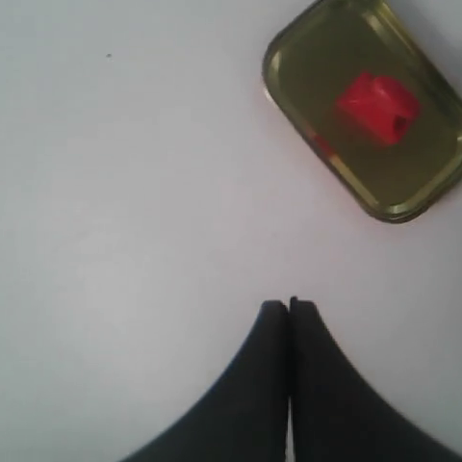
jaw tip to the lid at 437,168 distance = 203 mm
